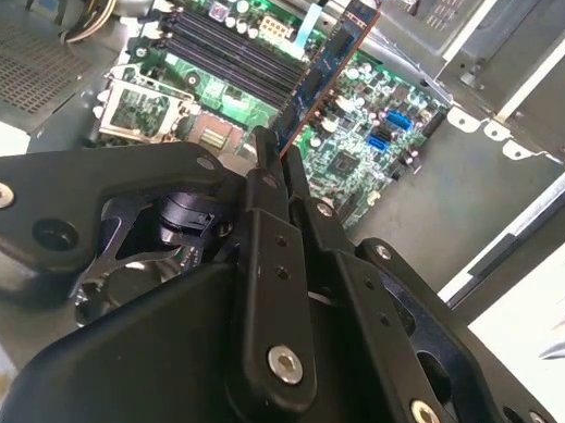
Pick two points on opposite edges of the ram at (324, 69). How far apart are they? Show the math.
Physical span ≈ 5.5 cm
Edge pixels: (276, 143), (366, 6)
Span in pixels = √((366 - 276)² + (143 - 6)²) = 164 px
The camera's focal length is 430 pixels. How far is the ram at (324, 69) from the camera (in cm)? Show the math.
Distance = focal length × physical span / span in pixels = 430 × 5.5 / 164 = 14.4 cm
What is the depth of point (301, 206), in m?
0.124
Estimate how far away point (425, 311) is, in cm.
9.8
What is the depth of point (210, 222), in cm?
11.1
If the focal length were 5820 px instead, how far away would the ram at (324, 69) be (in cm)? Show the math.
Distance = focal length × physical span / span in pixels = 5820 × 5.5 / 164 = 195.2 cm
